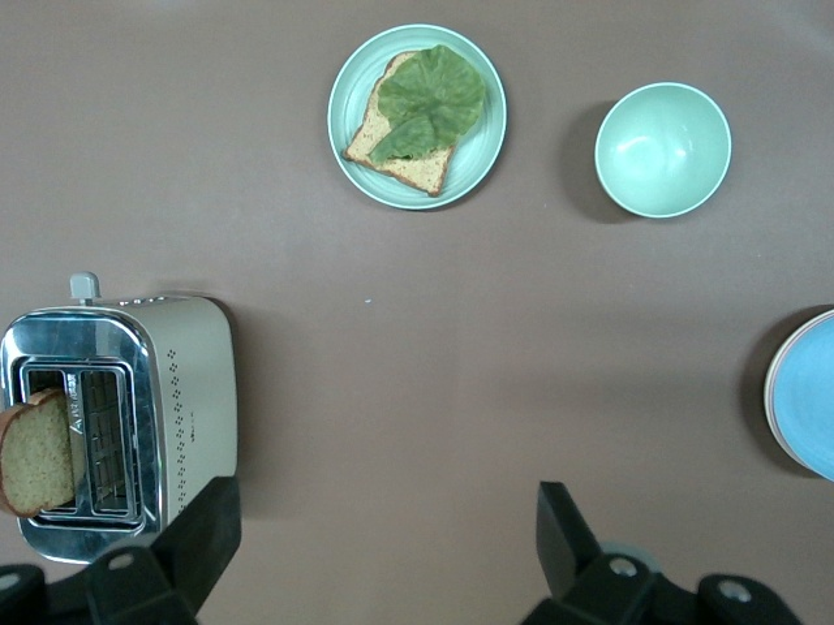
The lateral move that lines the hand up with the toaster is two hundred forty-two millimetres to the left.
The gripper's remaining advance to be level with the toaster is two hundred ninety-one millimetres.
